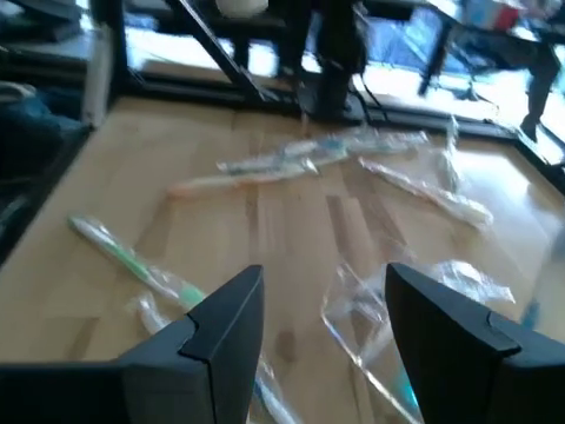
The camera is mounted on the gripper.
How far back from the lens is the spot at 78,297?
1: 7.4 inches 2: 12.9 inches
2

What's the depth of the spot at 82,73 in this frame?
1: 7.6 inches 2: 24.1 inches 3: 13.6 inches 4: 4.3 inches
2

Tell me whether the spot at 290,145 is closer to the camera than the green wrapped toothbrush seen at 134,265.
1: No 2: Yes
1

Range to the spot at 13,213?
1: 15.2 inches 2: 2.4 inches 3: 4.4 inches 4: 8.2 inches
1

The spot at 497,21 or the spot at 219,350, farther from camera?
1: the spot at 497,21 2: the spot at 219,350
1

Find the real distance, not the image one, between the spot at 290,145 and the green wrapped toothbrush seen at 134,265.
1: 11.8 inches 2: 7.5 inches
1

how far between the spot at 13,213 and the spot at 485,20
1: 91.2 inches 2: 51.7 inches
1

Find the depth of the spot at 485,20.
1: 77.5 inches 2: 148.4 inches
1

